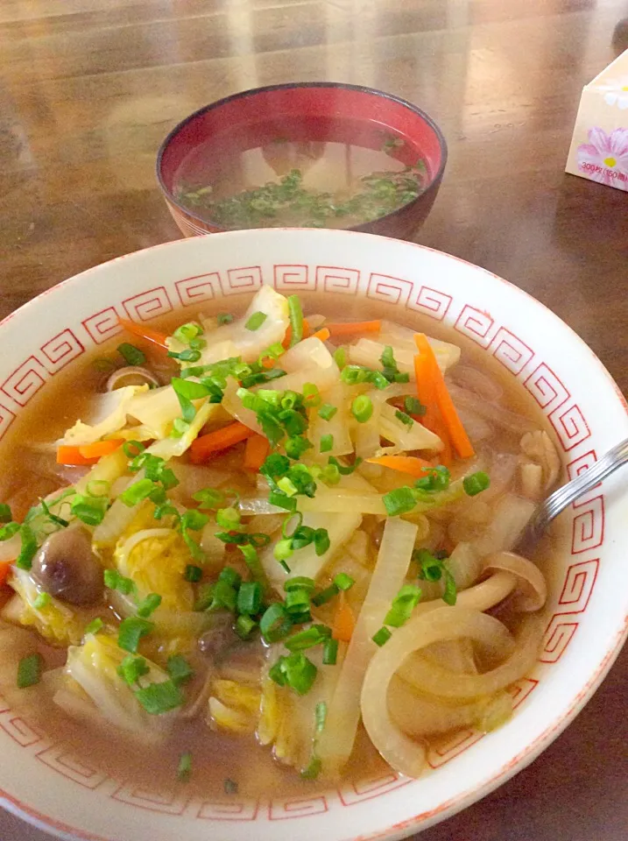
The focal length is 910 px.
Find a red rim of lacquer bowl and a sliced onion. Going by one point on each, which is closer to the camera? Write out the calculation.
Red rim of lacquer bowl: pixel (321, 102), depth ≈ 38.7 cm
Sliced onion: pixel (363, 645), depth ≈ 24.3 cm
Compare the depths: 24.3 < 38.7
Closer to the camera: sliced onion
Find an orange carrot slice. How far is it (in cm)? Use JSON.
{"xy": [442, 398], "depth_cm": 29.1}
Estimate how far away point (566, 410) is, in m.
0.28
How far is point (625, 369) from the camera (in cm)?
32.1
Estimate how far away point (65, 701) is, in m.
0.25
